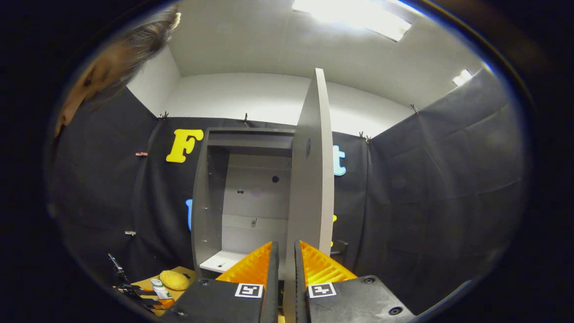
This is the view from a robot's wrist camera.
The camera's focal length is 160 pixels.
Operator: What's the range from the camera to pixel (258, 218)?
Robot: In this image, the depth of pixel (258, 218) is roughly 0.548 m.
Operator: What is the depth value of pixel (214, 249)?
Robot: The distance between the camera and pixel (214, 249) comes out to 0.435 m.
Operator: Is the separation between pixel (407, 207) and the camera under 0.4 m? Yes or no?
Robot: no
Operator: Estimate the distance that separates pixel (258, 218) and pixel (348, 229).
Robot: The segment joining pixel (258, 218) and pixel (348, 229) has a length of 0.684 m.
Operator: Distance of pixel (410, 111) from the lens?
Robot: Measured from the camera, pixel (410, 111) is 1.924 m away.
